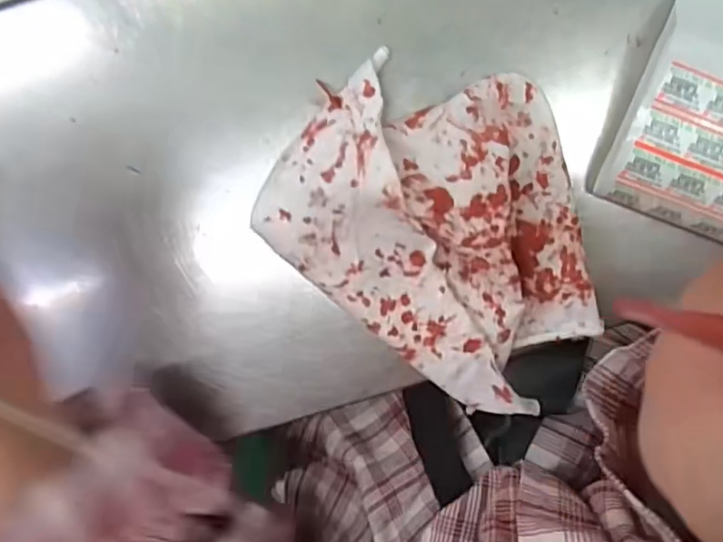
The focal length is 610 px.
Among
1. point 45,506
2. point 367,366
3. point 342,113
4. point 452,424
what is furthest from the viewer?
point 452,424

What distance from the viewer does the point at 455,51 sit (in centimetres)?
27.3

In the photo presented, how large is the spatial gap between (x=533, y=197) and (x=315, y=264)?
103 mm

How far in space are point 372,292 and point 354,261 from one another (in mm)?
17

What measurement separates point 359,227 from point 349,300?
34 millimetres

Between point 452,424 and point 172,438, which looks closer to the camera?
point 172,438

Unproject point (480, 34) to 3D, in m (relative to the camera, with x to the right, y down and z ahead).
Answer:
(0.054, -0.107, 0.270)

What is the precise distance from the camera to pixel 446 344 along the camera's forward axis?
0.923 ft

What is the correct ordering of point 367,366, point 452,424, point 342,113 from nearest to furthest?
point 342,113, point 367,366, point 452,424

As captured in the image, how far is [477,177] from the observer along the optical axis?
258 mm

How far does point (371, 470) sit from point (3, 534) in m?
0.18

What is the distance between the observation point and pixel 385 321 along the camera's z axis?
0.910ft

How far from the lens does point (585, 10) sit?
0.855 ft

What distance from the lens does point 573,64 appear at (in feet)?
0.87

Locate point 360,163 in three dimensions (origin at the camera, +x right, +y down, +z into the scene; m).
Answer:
(0.000, -0.044, 0.255)

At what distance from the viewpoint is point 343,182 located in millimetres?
257

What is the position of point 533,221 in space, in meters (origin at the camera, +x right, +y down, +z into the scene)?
(0.080, -0.023, 0.274)

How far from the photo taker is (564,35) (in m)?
0.26

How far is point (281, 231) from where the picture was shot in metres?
0.27

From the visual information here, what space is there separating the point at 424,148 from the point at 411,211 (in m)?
0.03

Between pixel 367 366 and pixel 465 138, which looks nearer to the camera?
pixel 465 138

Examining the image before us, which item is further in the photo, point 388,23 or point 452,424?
point 452,424

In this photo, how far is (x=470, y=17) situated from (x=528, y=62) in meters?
0.03
